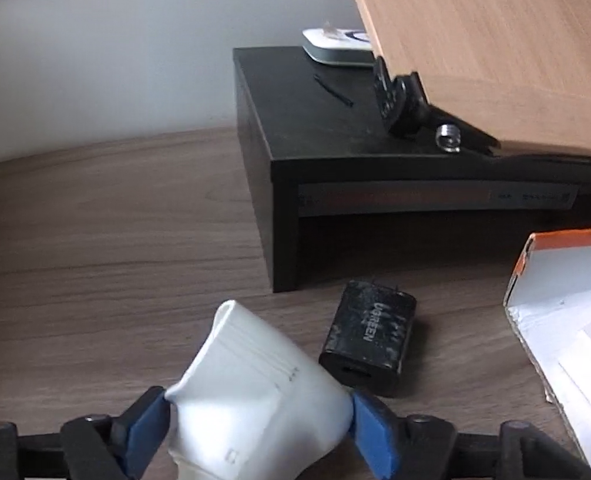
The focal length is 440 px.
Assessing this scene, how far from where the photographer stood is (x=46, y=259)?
23.4 cm

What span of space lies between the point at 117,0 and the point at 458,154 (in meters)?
0.287

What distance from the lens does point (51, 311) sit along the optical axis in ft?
0.668

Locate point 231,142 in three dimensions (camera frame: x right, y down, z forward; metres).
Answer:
(-0.052, -0.081, 0.352)

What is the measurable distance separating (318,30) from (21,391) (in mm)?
298

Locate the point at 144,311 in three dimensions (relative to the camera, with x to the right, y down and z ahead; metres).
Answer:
(-0.075, 0.035, 0.208)

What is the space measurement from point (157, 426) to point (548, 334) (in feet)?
0.653

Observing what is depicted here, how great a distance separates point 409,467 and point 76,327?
0.180 metres

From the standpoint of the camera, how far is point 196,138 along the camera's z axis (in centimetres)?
35.8

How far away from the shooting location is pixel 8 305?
0.205m

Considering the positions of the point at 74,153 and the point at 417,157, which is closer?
the point at 417,157

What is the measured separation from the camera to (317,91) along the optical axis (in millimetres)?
239

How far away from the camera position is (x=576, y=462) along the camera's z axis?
6.8cm

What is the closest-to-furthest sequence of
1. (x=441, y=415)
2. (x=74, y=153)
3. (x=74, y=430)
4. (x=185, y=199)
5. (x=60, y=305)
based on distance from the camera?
(x=74, y=430) → (x=441, y=415) → (x=60, y=305) → (x=185, y=199) → (x=74, y=153)

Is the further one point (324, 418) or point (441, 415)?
point (441, 415)

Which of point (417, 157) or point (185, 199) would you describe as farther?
point (185, 199)

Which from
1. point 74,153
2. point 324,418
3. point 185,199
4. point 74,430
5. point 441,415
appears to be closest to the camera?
point 74,430

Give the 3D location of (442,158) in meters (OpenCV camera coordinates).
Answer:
(0.065, -0.037, 0.186)

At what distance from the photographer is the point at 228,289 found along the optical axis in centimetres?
22.3

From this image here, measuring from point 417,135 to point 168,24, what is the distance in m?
0.236

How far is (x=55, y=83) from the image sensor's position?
32.4 centimetres

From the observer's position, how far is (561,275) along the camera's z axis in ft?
0.698

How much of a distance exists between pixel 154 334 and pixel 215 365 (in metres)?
0.089
